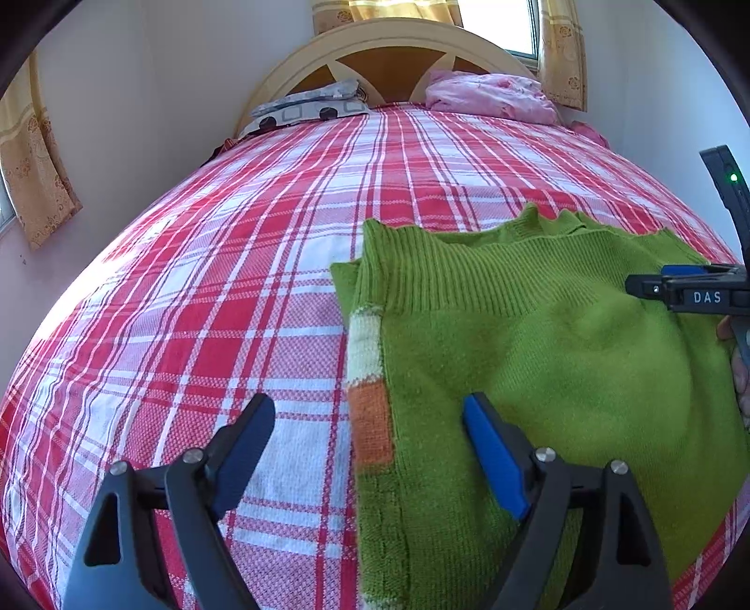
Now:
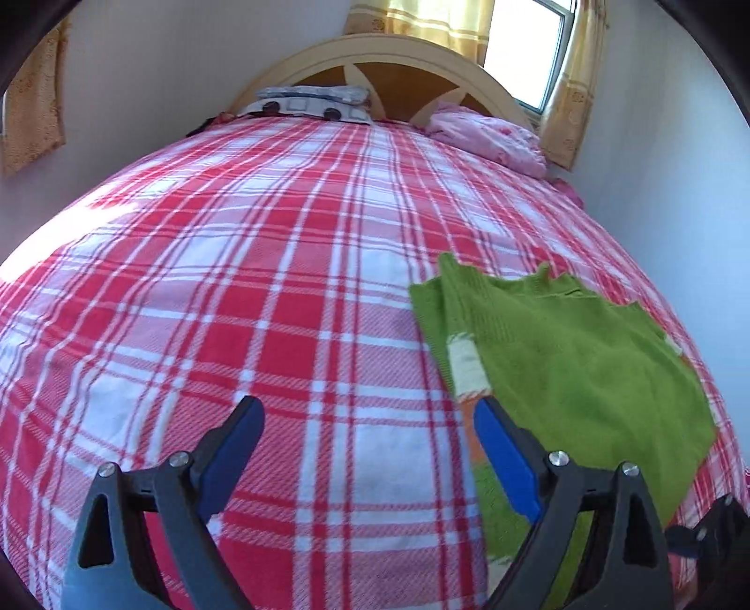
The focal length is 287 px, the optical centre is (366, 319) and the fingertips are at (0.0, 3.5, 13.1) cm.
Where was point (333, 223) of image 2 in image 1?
[286, 222]
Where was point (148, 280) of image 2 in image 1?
[136, 314]
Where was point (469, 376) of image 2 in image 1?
[355, 361]
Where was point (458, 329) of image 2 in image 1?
[359, 305]
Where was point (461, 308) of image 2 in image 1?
[369, 279]
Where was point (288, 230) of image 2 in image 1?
[245, 241]
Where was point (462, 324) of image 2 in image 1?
[365, 298]
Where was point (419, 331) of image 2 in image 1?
[342, 314]
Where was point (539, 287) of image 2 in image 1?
[525, 232]
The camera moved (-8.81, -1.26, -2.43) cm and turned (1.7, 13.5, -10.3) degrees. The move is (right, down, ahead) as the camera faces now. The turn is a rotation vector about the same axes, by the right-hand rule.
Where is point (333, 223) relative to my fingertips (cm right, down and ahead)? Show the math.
Match in image 1: (286, 222)
Lens distortion: small
Corrected for the turn = (286, 222) rotated by (-1.7, -13.5, 10.3) degrees = (229, 203)
Parallax in x = 229 - 333 = -104 px
Pixels from centre = 229 - 366 = -137 px
Depth = (focal length * move right - pixels from centre * move ahead) / parallax = (287 * (-8.81) - (-137) * (-2.43)) / (-104) = (-2528.47 - 332.91) / (-104) = -2861.38 / (-104) = 27.5 cm
Right of the camera ≈ -3.4 cm
Down from the camera ≈ -9.7 cm
Offset = (right, down, depth) - fingertips = (-3.4, -9.7, 27.5) - (0.0, 3.5, 13.1) = (-3.4, -13.2, 14.4) cm
Is that point where the fingertips would close? no
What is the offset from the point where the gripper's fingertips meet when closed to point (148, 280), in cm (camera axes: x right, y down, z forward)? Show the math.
Match in image 1: (136, 314)
Lens distortion: too large to triangulate
Depth by eye ≈ 17.8 cm
Right of the camera ≈ -17.3 cm
Down from the camera ≈ -3.1 cm
Offset = (right, down, depth) - fingertips = (-17.3, -3.1, 17.8) - (0.0, 3.5, 13.1) = (-17.3, -6.6, 4.7) cm
Is that point where the fingertips would close? no
